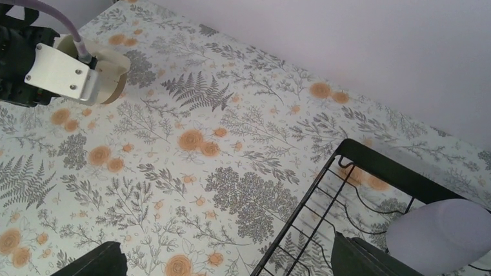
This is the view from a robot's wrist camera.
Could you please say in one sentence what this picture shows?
A wire rack holding a pale lavender object stands on a surface with a floral pattern, with some dark equipment and a cream-coloured item at the upper left.
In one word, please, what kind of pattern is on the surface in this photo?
Floral
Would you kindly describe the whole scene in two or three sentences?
The view looks down at a pale surface printed with grey leaves and orange flowers. A dark wire rack on the right holds a smooth, pale lavender object, while black mechanical parts and a cream-coloured item are at the upper left. Dark shapes, probably the gripper's fingers, show along the bottom edge.
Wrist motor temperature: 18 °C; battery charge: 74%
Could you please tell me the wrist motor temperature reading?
18 °C
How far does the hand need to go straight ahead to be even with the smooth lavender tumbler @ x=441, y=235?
14.8 cm
